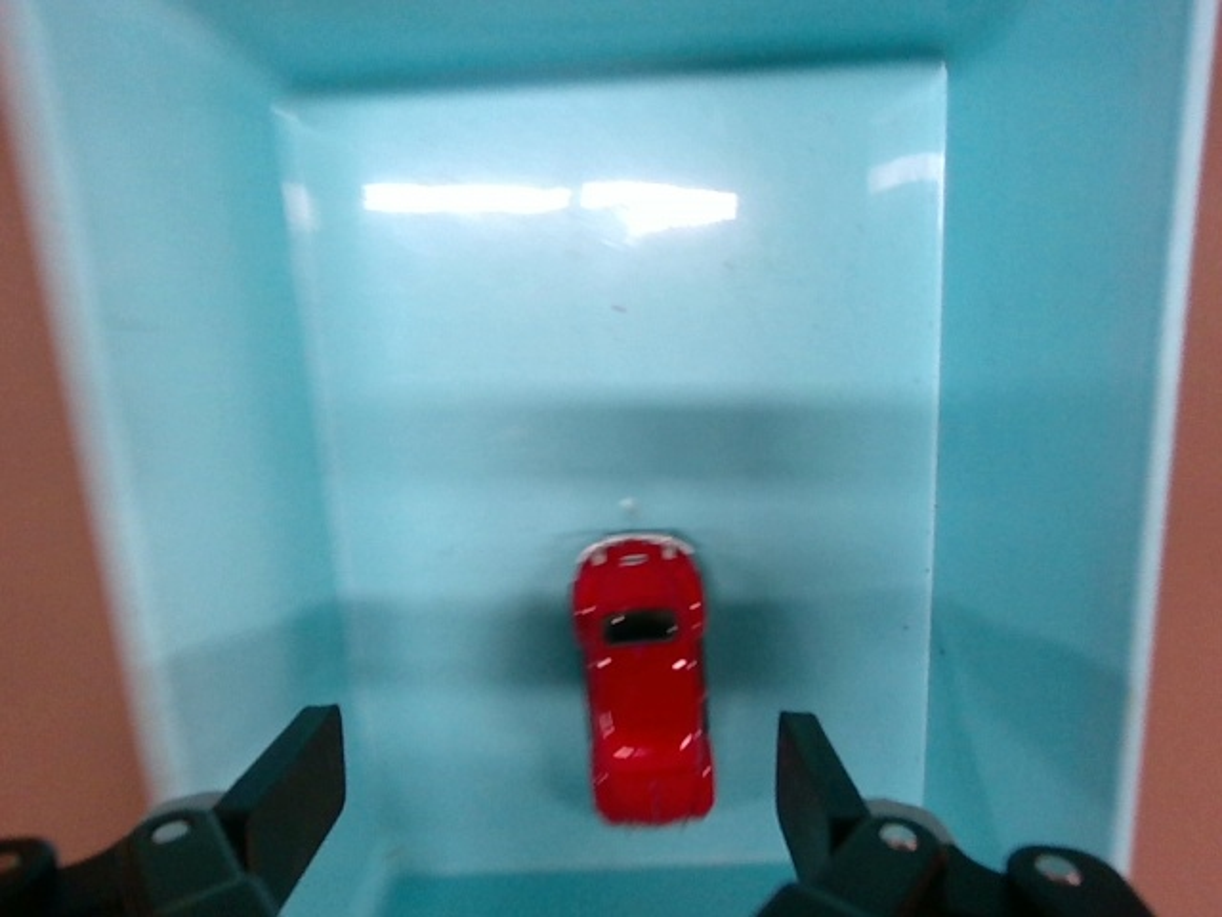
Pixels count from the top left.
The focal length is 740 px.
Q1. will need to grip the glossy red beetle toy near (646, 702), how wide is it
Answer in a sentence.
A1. A gripper closing on the glossy red beetle toy near (646, 702) needs an opening of about 4.0 cm.

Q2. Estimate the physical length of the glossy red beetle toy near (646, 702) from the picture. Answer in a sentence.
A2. The length of the glossy red beetle toy near (646, 702) is about 10.1 cm.

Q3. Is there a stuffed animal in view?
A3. No, there is no stuffed animal in view.

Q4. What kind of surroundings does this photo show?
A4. It shows the inside of a glossy light blue bin or tray, with a reddish-brown surface outside it.

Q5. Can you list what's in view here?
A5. A red toy car, a light blue bin and two black gripper fingers.

